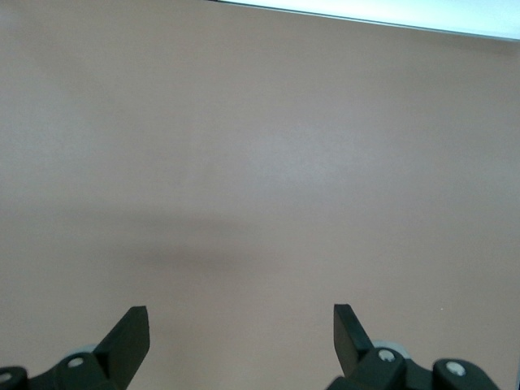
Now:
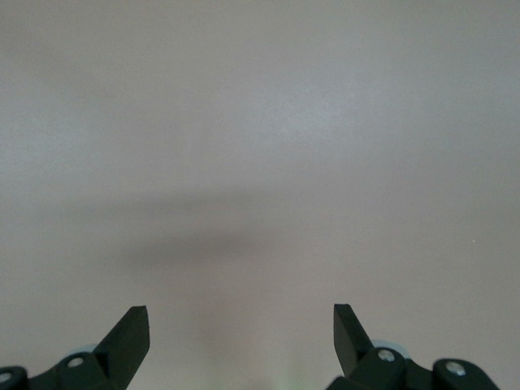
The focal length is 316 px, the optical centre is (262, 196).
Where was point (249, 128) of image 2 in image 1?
[251, 170]
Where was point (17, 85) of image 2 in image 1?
[43, 94]
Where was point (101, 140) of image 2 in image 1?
[111, 158]
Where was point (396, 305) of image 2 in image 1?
hidden
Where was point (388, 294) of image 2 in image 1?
hidden
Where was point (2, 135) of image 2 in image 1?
[16, 136]
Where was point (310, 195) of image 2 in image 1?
[297, 241]
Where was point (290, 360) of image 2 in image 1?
out of view
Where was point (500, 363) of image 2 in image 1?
out of view
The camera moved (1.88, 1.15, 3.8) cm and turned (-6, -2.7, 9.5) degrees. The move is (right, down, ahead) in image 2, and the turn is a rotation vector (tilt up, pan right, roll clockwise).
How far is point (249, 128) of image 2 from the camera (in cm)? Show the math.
In image 1: (251, 170)
Lens distortion: small
With the camera's turn undone = (251, 170) rotated by (6, 2.7, -9.5) degrees = (259, 137)
Shift in x = 259 - 249 = 10 px
Pixels from centre = 259 - 262 = -3 px
Depth = (focal length × move right - pixels from centre × move ahead) / shift = (316 × 1.88 - (-3) × 3.8) / 10 = (594.08 - (-11.4)) / 10 = 605.48 / 10 = 60.5 cm
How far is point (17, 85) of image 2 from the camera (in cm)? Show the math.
In image 1: (43, 94)
Lens distortion: small
With the camera's turn undone = (43, 94) rotated by (6, 2.7, -9.5) degrees = (41, 97)
Shift in x = 41 - 17 = 24 px
Pixels from centre = 41 - 262 = -221 px
Depth = (focal length × move right - pixels from centre × move ahead) / shift = (316 × 1.88 - (-221) × 3.8) / 24 = (594.08 - (-839.8)) / 24 = 1433.88 / 24 = 59.7 cm
